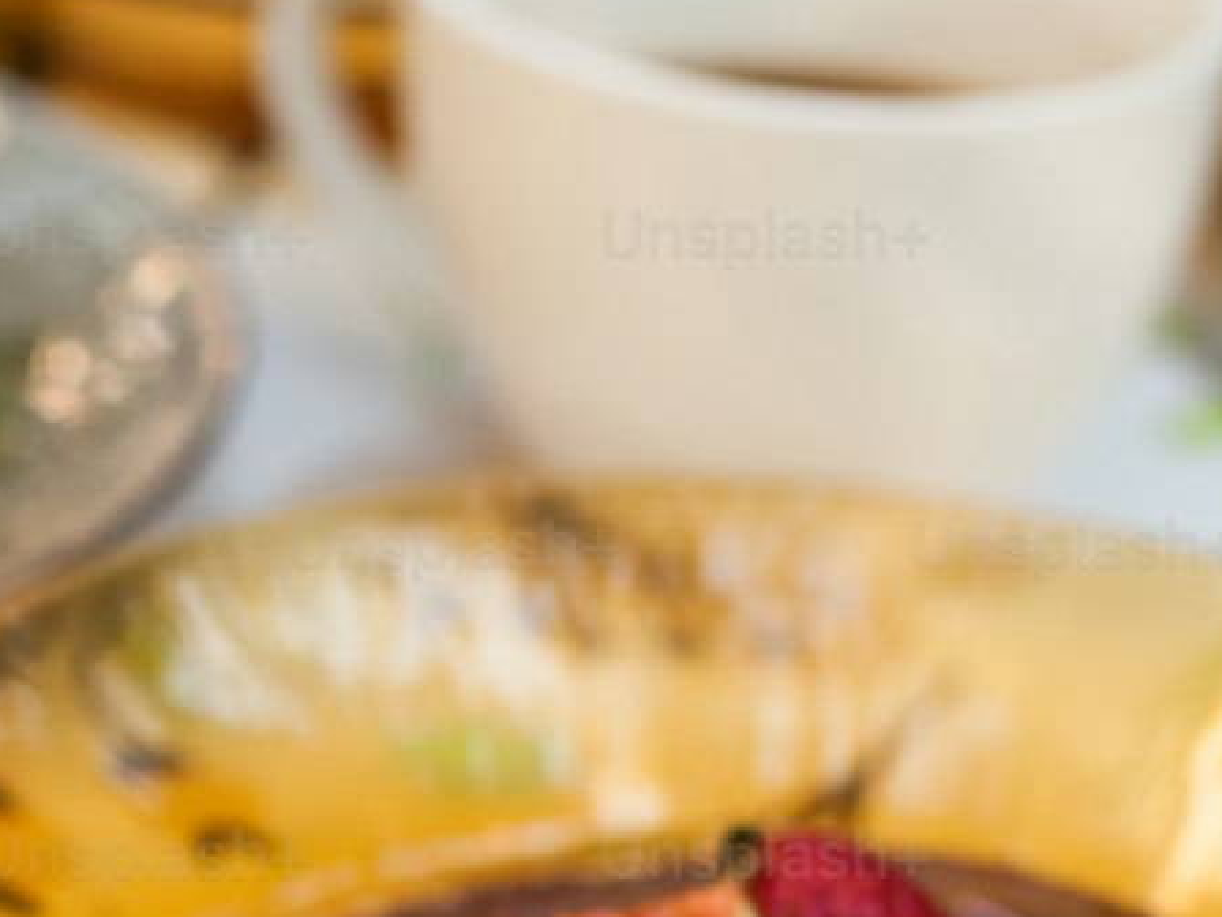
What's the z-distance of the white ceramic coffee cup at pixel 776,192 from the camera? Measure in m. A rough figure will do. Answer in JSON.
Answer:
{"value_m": 0.67}
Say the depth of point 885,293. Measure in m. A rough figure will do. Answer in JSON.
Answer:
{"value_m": 0.67}
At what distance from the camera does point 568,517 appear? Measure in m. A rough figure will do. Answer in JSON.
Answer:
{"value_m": 0.65}
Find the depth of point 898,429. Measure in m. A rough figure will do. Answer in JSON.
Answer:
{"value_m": 0.69}
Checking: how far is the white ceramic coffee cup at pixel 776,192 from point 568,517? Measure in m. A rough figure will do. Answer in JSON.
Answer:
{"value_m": 0.05}
